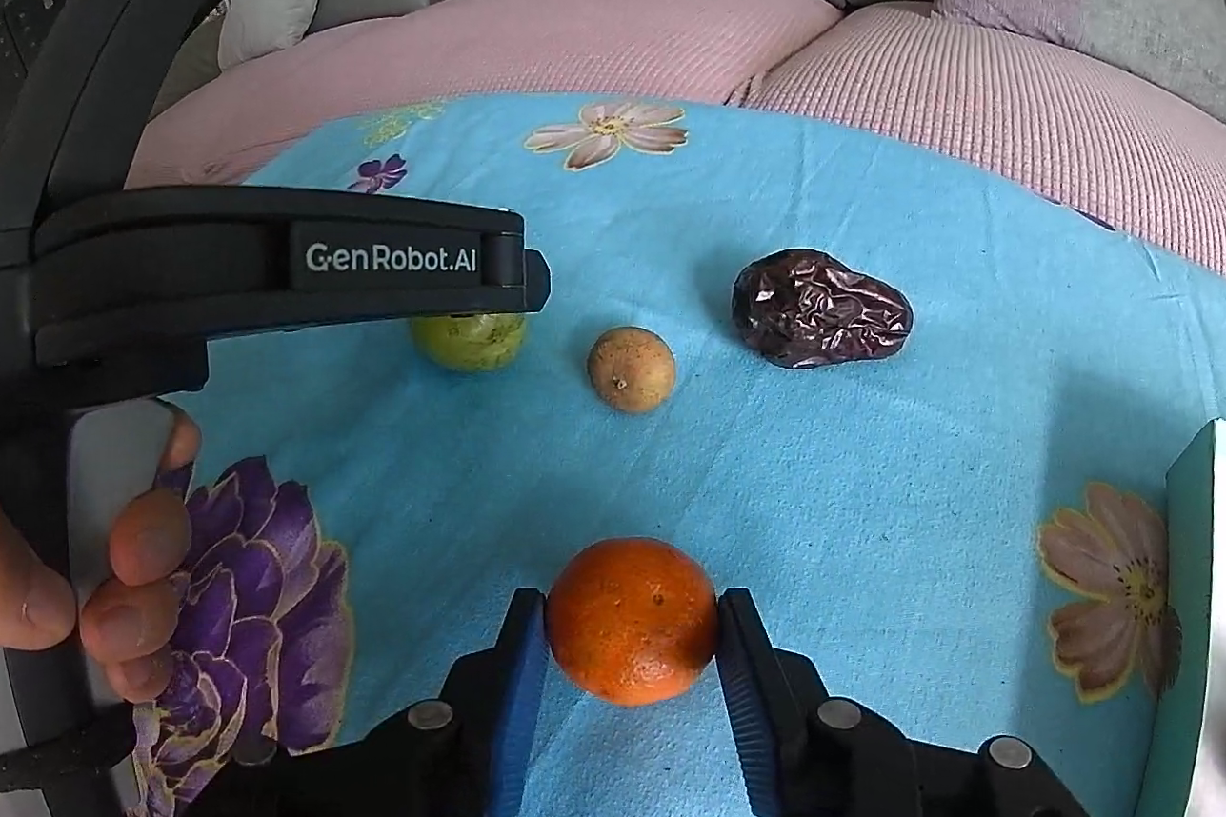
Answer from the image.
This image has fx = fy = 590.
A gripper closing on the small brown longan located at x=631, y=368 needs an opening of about 2.6 cm.
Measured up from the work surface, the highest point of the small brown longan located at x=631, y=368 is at 1.6 cm.
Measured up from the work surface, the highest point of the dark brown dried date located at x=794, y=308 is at 3.1 cm.
